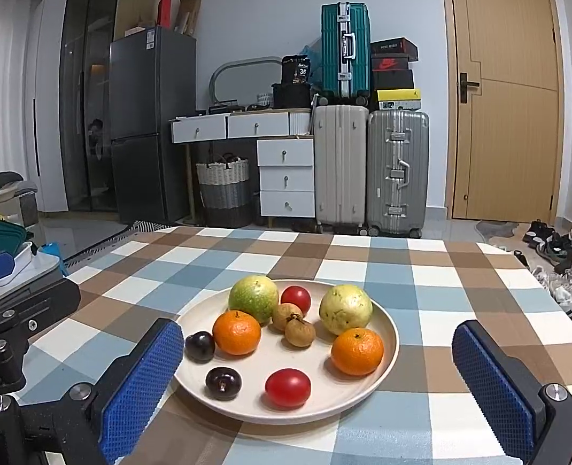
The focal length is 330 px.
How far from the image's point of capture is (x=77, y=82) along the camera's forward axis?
2.255 m

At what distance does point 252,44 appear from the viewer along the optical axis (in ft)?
7.138

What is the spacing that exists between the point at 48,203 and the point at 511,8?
4.470 m

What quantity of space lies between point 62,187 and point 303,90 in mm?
2477

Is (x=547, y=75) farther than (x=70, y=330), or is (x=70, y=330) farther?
(x=547, y=75)

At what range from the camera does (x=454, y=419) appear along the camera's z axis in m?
0.184

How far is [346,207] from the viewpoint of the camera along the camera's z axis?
188.0 centimetres

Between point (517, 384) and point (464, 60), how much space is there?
7.924 ft

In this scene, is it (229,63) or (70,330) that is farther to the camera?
(229,63)

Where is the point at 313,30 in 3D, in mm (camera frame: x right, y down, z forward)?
(165, -1443, 2026)

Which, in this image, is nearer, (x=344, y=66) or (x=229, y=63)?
(x=344, y=66)

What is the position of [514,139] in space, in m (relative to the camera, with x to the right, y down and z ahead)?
(1.602, -0.667, 1.847)

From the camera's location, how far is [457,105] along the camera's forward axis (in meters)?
1.912

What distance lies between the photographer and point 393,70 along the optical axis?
168.0 cm

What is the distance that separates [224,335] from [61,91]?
3241 millimetres

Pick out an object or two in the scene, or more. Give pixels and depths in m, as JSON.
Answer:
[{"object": "cream plate", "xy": [337, 394], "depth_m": 0.221}, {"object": "fridge", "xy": [151, 124], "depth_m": 2.040}, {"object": "checked tablecloth", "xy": [410, 289], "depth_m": 0.380}, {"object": "door", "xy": [501, 86], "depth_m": 1.761}, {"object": "yellow guava", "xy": [346, 308], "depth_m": 0.271}, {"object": "green guava", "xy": [253, 299], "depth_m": 0.300}]

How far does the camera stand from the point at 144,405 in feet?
0.255

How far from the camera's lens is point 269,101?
2042mm
